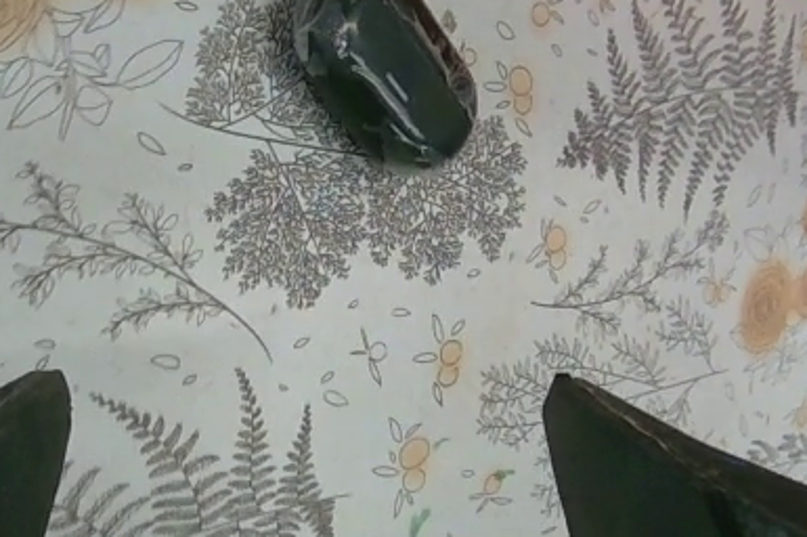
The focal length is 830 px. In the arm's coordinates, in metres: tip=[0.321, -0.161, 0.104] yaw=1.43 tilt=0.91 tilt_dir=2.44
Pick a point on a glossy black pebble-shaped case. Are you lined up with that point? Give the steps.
Glossy black pebble-shaped case: pixel (384, 68)
Spot straight below the gripper: (130, 322)
Error right in the picture ≈ 0.062 m
Error up in the picture ≈ 0.067 m
Picture right, in the arm's axes = (cos(yaw), sin(yaw)) = (cos(1.43), sin(1.43)) = (0.140, 0.990)
Picture up, in the arm's axes = (-sin(yaw), cos(yaw)) = (-0.990, 0.140)
Move = error right · picture right + error up · picture up = 0.062 · (0.140, 0.990) + 0.067 · (-0.990, 0.140) = (-0.058, 0.071) m
New position = tip + move = (0.321, -0.161) + (-0.058, 0.071) = (0.263, -0.090) m
Distance to move = √((-0.058)² + 0.071²) = 0.092 m
Lined up (within 0.02 m)? 0.092 ≥ 0.02, so no
